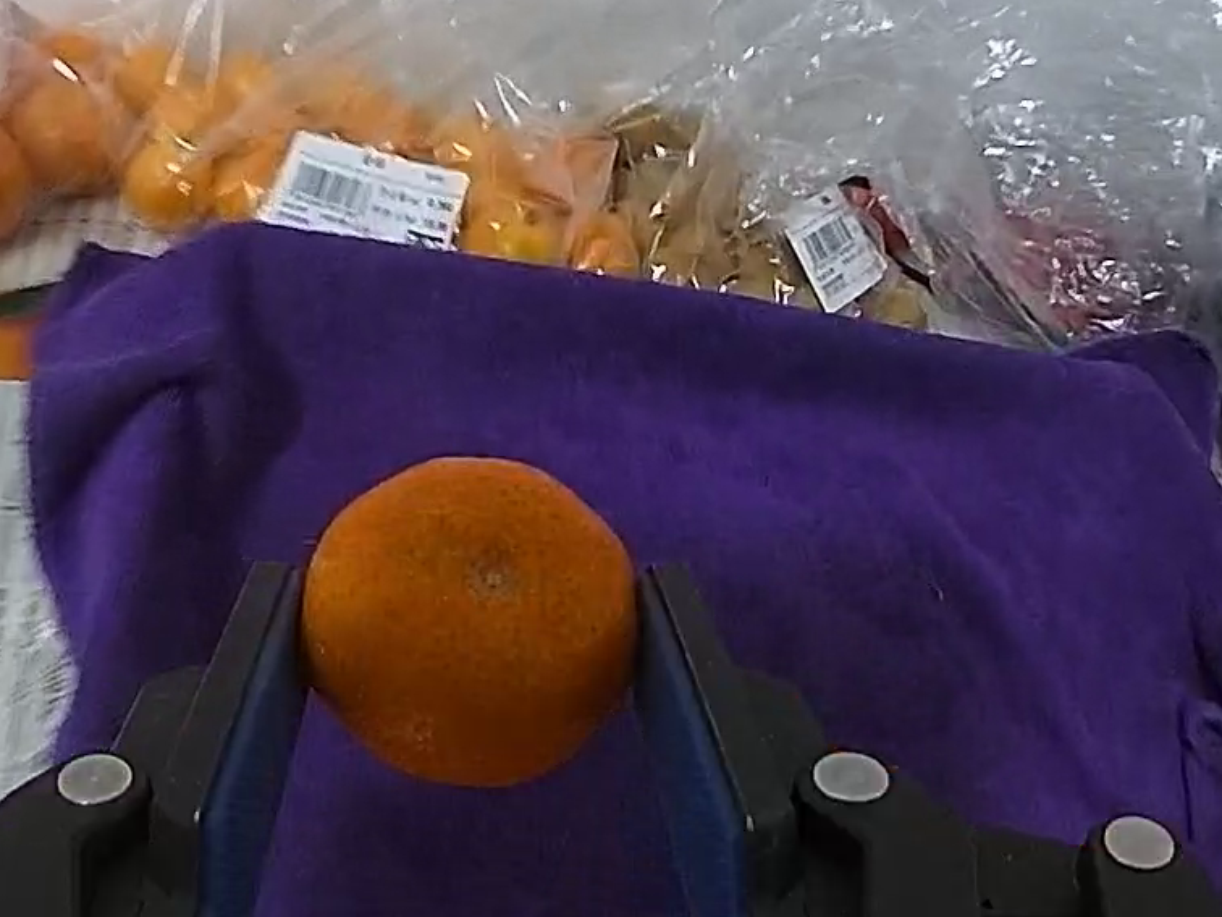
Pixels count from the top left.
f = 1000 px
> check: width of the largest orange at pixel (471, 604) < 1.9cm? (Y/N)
N.
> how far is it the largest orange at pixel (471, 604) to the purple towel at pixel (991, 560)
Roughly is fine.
Somewhere around 22cm.
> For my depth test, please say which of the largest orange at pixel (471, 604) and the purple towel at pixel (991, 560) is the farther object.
That would be the purple towel.
